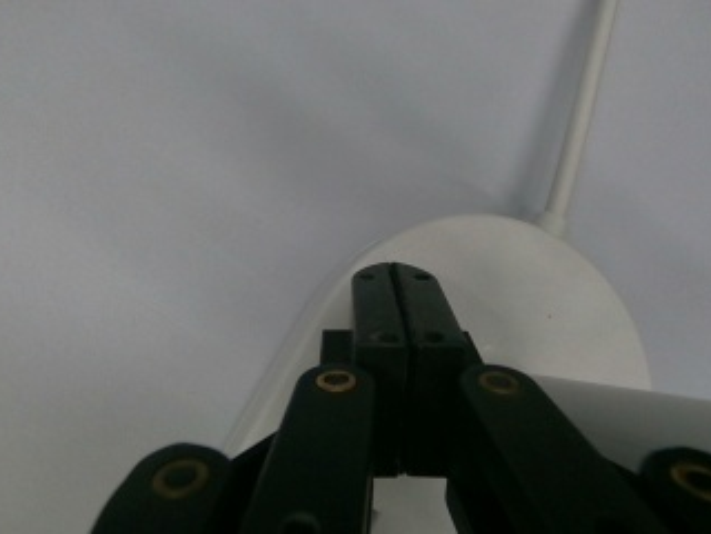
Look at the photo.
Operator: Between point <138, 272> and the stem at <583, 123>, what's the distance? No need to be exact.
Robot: About 150 millimeters.
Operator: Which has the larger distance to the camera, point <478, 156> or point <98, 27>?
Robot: Point <478, 156>.
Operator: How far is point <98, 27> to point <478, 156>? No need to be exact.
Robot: About 122 millimeters.
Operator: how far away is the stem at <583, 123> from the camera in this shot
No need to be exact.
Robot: About 167 millimeters.
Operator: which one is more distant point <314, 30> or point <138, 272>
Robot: Point <314, 30>.
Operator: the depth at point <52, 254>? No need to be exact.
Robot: About 126 millimeters.
